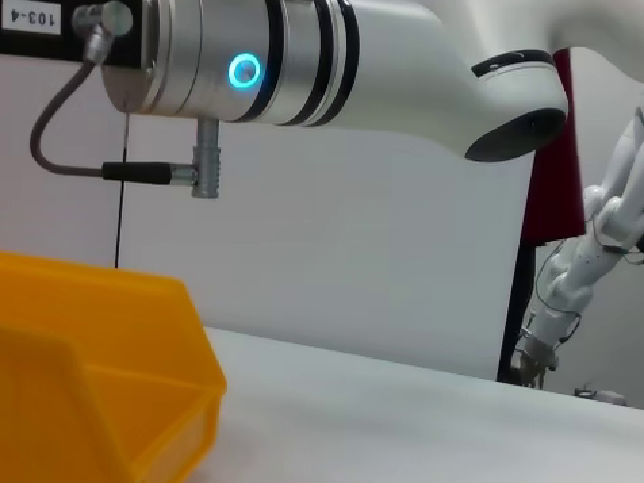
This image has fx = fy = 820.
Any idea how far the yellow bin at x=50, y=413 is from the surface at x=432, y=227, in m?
0.486m or so.

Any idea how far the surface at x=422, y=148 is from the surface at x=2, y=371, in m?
0.497m or so.

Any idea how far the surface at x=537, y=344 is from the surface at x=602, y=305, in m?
0.526m or so.

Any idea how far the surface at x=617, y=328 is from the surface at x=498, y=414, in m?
1.852m or so.

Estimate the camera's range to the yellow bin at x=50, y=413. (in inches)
I'd estimate 14.7in.

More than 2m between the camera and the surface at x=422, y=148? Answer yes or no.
no

